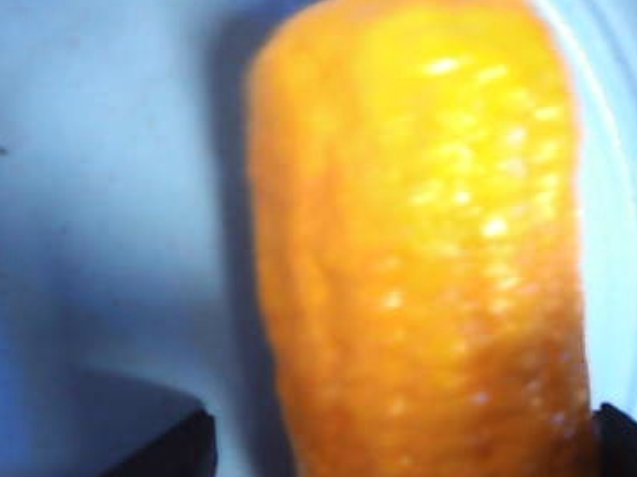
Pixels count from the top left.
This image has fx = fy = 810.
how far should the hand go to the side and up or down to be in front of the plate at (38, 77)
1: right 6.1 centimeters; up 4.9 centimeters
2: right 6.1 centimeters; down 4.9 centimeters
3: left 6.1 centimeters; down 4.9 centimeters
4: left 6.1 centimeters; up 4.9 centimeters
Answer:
4
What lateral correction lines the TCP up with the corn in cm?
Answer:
right 0.2 centimeters
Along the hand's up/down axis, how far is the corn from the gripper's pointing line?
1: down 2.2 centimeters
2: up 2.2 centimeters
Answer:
2
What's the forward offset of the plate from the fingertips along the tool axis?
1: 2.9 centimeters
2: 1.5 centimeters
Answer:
1
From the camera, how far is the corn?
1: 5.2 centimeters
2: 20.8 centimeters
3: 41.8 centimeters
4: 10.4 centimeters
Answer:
4
